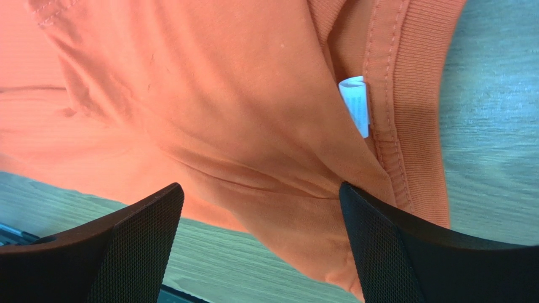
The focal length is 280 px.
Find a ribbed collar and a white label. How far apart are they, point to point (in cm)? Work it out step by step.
Ribbed collar: pixel (395, 95), depth ≈ 11.9 cm
White label: pixel (356, 104), depth ≈ 12.5 cm
Offset in the image plane ≈ 1.5 cm
Depth offset = 12.5 - 11.9 = 0.6 cm
Total distance = √(offset in the image plane² + depth offset²) = √(1.5² + 0.6²) = 1.6 cm
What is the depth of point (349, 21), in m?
0.116
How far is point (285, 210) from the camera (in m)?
0.173
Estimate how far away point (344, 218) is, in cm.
14.6
